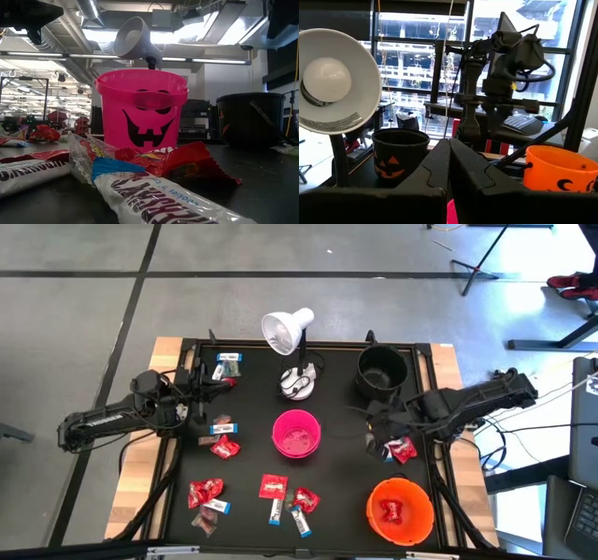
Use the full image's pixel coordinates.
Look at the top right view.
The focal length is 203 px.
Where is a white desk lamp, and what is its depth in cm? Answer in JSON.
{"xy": [324, 81], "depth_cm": 25.6}
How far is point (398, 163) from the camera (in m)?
0.552
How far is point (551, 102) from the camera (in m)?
3.133
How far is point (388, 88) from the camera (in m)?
3.376
